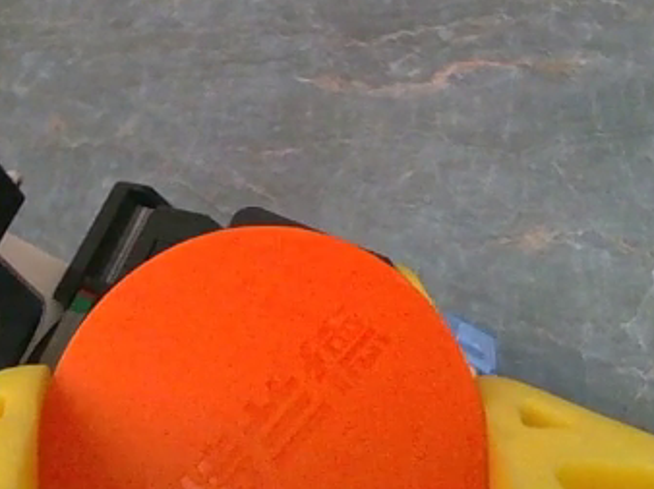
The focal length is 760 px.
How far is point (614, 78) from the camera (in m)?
0.412
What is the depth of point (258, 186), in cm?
50.1
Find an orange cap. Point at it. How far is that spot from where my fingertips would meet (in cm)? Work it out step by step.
Where the fingertips would meet: pixel (275, 420), depth ~ 9.3 cm
Orange cap: pixel (262, 437), depth ~ 7.5 cm
Ahead = object depth - fingertip depth = 7.5 - 9.3 = -1.8 cm
Right of the fingertips ~ -0.1 cm
Down from the fingertips ~ -0.5 cm
Distance = sqrt(ahead**2 + right**2 + down**2) = sqrt((-1.8)**2 + (-0.1)**2 + (-0.5)**2) = 1.9 cm
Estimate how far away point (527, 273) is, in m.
0.405
